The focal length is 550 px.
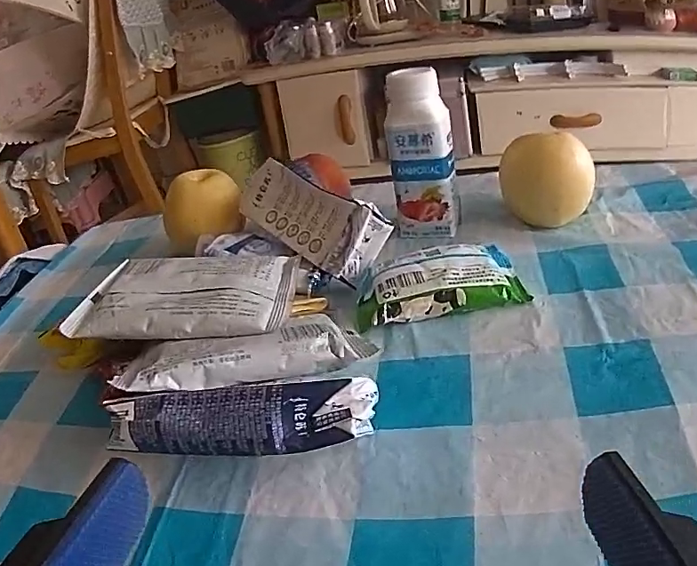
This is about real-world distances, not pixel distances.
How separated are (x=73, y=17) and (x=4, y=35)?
0.721 feet

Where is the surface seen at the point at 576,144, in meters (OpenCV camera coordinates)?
(0.179, -0.112, 0.398)

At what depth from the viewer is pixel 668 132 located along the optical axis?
133.5 centimetres

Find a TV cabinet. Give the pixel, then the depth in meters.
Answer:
(544, 96), 1.365 meters

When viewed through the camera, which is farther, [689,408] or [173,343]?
[173,343]

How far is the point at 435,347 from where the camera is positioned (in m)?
0.334

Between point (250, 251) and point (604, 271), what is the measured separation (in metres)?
0.261

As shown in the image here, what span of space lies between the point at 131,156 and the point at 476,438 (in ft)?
4.782

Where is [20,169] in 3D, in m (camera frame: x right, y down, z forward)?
(-1.019, -0.363, 1.457)

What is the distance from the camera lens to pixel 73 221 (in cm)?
179.0

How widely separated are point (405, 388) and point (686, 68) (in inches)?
58.60

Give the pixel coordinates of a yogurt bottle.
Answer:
(424, 158)

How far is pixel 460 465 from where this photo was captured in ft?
0.838

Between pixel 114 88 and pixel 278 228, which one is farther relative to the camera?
pixel 114 88

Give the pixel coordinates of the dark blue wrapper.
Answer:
(242, 420)

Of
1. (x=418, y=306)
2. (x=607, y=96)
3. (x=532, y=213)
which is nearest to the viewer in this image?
(x=418, y=306)

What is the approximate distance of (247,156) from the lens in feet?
5.598

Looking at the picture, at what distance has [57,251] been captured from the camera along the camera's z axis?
63.0 centimetres

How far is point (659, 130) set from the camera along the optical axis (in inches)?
52.64

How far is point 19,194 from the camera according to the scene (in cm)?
151.8

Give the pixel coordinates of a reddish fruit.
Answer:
[326,171]
